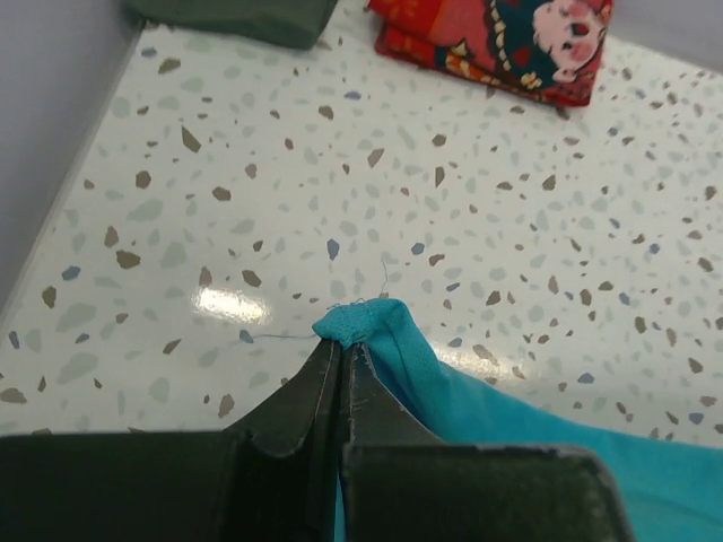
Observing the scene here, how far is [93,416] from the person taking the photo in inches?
14.48

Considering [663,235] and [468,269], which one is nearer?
[468,269]

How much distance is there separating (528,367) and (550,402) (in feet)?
0.14

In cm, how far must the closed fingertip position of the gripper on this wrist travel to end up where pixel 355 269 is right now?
29.7

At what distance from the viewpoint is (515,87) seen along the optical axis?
51.6 centimetres

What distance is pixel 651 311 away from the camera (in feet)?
1.63

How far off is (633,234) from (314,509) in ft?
1.85

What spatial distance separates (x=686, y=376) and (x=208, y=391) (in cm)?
50.4

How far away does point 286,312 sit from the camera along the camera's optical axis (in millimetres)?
420

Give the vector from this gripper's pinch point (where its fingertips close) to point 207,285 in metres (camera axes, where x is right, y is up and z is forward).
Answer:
(-0.144, 0.015, 0.265)

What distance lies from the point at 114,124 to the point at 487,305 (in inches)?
16.55

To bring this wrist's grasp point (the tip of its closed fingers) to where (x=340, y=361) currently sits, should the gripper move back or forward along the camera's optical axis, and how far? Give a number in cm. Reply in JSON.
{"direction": "back", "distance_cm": 3.0}

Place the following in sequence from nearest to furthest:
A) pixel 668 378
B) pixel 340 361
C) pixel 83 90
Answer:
pixel 340 361
pixel 83 90
pixel 668 378

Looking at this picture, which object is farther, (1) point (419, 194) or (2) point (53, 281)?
(1) point (419, 194)

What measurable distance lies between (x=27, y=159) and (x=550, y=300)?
1.730 feet

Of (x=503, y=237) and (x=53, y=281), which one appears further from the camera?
(x=503, y=237)

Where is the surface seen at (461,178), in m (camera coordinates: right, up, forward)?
(0.104, 0.107, 0.493)

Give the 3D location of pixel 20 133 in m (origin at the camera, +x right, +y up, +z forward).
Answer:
(-0.304, 0.123, 0.380)

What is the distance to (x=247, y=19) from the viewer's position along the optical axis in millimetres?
463

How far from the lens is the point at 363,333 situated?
0.461ft

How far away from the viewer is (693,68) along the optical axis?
2.000ft

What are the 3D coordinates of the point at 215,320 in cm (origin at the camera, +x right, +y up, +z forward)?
(-14.2, -4.2, 40.6)

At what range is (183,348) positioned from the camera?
395 mm

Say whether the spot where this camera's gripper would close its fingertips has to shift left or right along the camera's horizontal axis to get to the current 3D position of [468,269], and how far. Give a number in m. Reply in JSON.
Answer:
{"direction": "right", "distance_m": 0.113}

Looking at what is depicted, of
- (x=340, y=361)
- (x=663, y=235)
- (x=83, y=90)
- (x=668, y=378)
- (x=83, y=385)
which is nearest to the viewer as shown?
(x=340, y=361)

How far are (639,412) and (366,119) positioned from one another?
43.3 centimetres

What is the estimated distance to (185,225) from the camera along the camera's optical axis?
1.389ft
